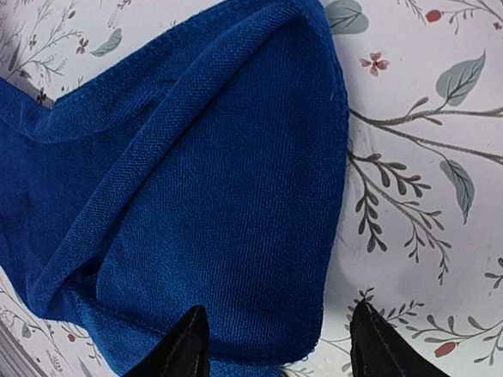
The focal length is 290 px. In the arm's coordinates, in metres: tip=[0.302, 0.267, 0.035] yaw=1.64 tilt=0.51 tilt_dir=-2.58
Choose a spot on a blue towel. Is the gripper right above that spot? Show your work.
Blue towel: at (176, 185)
Spot straight below the gripper: (290, 298)
Error right in the picture ≈ -0.047 m
Error up in the picture ≈ 0.046 m
Picture right, in the arm's axes = (cos(yaw), sin(yaw)) = (cos(1.64), sin(1.64)) = (-0.069, 0.998)
Picture up, in the arm's axes = (-sin(yaw), cos(yaw)) = (-0.998, -0.069)
Move = error right · picture right + error up · picture up = -0.047 · (-0.069, 0.998) + 0.046 · (-0.998, -0.069) = (-0.043, -0.050) m
New position = tip + move = (0.302, 0.267) + (-0.043, -0.050) = (0.259, 0.217) m
Distance to move = √((-0.043)² + (-0.050)²) = 0.066 m
Lined up (within 0.02 m)? 0.066 ≥ 0.02, so no
